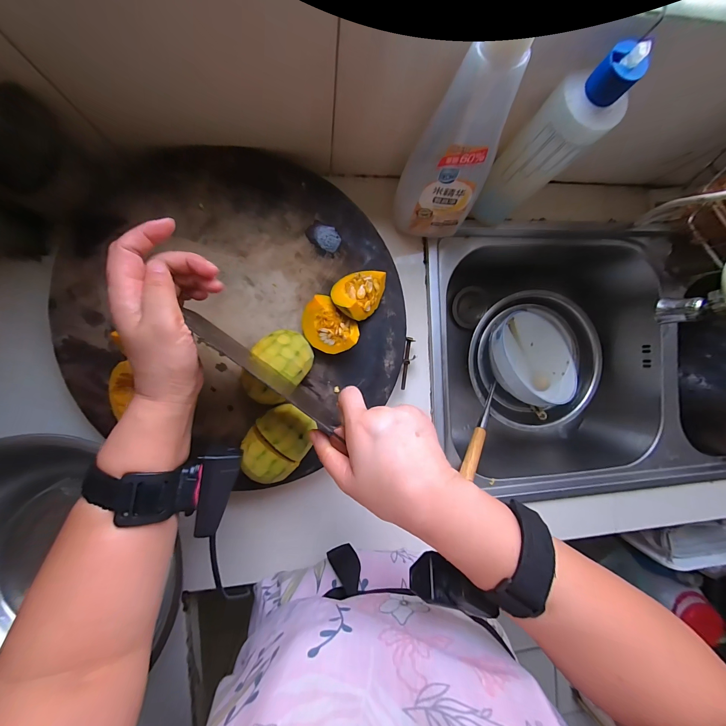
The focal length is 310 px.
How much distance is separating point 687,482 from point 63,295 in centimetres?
91.3

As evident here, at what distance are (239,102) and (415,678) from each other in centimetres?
59.8

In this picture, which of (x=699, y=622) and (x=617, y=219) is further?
(x=699, y=622)

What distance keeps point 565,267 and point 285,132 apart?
1.857ft

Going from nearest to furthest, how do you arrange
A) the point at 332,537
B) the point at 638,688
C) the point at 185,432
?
the point at 638,688 < the point at 185,432 < the point at 332,537

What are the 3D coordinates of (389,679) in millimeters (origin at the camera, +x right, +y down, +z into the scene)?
(17, 209, 207)

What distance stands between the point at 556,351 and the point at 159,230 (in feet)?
2.17

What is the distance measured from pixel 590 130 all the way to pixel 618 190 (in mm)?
294

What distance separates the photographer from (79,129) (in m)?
0.32

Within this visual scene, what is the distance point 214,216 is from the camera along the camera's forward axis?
14.52 inches

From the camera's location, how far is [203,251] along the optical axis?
1.188ft

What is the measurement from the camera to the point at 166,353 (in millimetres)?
224

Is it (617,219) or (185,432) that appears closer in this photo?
(185,432)

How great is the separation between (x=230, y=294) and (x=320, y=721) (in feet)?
1.21

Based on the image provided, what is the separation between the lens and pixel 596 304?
1.962 feet

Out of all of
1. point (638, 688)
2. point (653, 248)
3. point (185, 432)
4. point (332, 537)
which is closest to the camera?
point (638, 688)

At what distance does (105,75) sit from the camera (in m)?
0.30

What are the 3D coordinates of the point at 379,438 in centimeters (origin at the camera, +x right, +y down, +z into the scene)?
(1.2, 5.5, 23.0)

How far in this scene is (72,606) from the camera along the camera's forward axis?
19.1 cm

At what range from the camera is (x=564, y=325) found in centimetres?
61.6

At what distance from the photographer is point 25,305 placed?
0.41 metres

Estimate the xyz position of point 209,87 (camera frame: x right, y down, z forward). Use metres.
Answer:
(-0.181, -0.325, 0.371)

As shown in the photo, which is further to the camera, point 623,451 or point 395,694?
point 623,451
